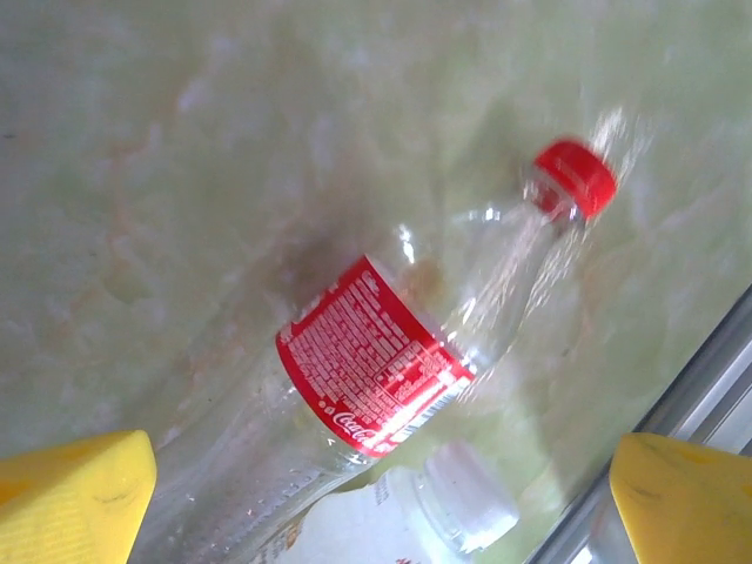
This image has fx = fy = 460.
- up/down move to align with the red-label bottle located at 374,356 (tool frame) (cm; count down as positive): 2
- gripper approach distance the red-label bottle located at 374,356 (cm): 5
